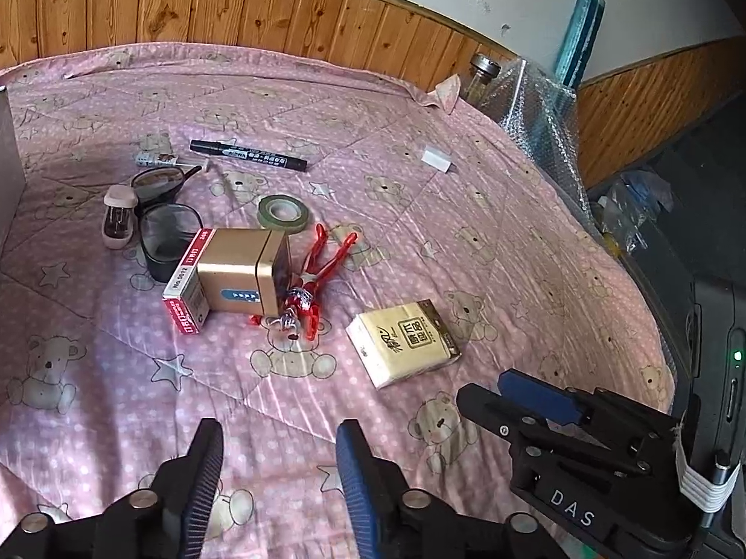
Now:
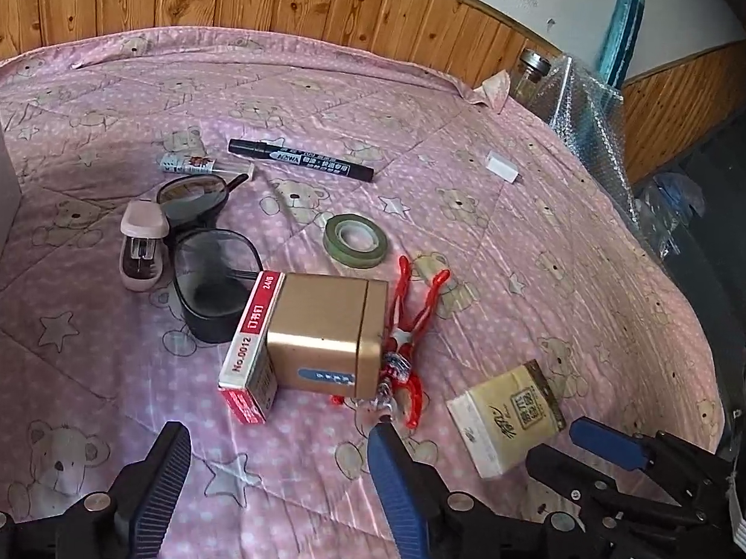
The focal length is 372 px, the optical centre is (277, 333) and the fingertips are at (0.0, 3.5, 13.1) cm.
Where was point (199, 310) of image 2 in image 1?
[156, 257]
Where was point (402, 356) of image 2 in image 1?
[307, 291]
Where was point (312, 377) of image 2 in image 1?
[231, 297]
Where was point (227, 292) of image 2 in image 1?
[179, 248]
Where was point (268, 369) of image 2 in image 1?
[200, 292]
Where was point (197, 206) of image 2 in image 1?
[161, 189]
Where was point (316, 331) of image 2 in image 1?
[231, 261]
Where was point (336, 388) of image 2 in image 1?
[249, 307]
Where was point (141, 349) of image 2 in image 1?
[114, 286]
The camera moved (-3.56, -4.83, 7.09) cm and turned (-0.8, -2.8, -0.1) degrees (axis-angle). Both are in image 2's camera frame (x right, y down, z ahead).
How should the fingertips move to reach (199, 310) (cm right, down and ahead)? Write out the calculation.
Match in image 1: (156, 257)
Lens distortion: too large to triangulate
Depth by eye: about 19.7 cm
Right of the camera = (x - centre x) * depth / focal length = (199 - 277) * 19.7 / 372 = -4.1 cm
Down from the camera = (y - centre y) * depth / focal length = (310 - 333) * 19.7 / 372 = -1.2 cm
From the fingertips = (right, down, depth) - fingertips = (-4.1, -1.2, 19.7) - (0.0, 3.5, 13.1) = (-4.1, -4.7, 6.6) cm
Between the fingers? no
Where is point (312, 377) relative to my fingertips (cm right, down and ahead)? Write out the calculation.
Match in image 1: (231, 297)
Lens distortion: small
With the camera's turn undone = (231, 297) rotated by (0.8, 2.8, 0.1) degrees = (249, 292)
Disparity in y = 292 - 377 = -85 px
Pixels from centre = 292 - 333 = -41 px
Depth = (focal length * move down - pixels from centre * move ahead) / disparity = (372 * (-4.83) - (-41) * 7.09) / (-85) = (-1796.76 - (-290.69)) / (-85) = -1506.07 / (-85) = 17.7 cm
Right of the camera = (x - centre x) * depth / focal length = (312 - 277) * 17.7 / 372 = 1.7 cm
Down from the camera = (y - centre y) * depth / focal length = (377 - 333) * 17.7 / 372 = 2.1 cm
From the fingertips = (right, down, depth) - fingertips = (1.7, 2.1, 17.7) - (0.0, 3.5, 13.1) = (1.7, -1.4, 4.6) cm
Between the fingers? no
